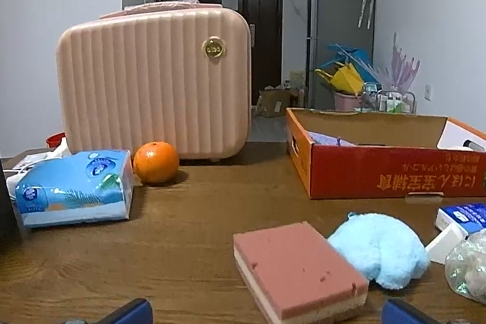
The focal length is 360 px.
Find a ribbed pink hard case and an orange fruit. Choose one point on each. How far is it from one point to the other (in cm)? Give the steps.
Ribbed pink hard case: pixel (153, 71), depth ≈ 47.6 cm
Orange fruit: pixel (156, 161), depth ≈ 46.3 cm
Difference across the image ≈ 13.6 cm
Depth difference = 47.6 − 46.3 = 1.3 cm
Distance = √(difference across the image² + depth difference²) = √(13.6² + 1.3²) = 13.7 cm
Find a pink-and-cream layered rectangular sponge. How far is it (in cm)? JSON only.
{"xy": [303, 287], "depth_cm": 24.4}
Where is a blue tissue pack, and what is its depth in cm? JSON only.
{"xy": [86, 187], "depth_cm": 36.1}
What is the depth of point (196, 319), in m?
0.257
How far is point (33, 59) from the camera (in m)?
2.320
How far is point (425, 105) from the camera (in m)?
1.831
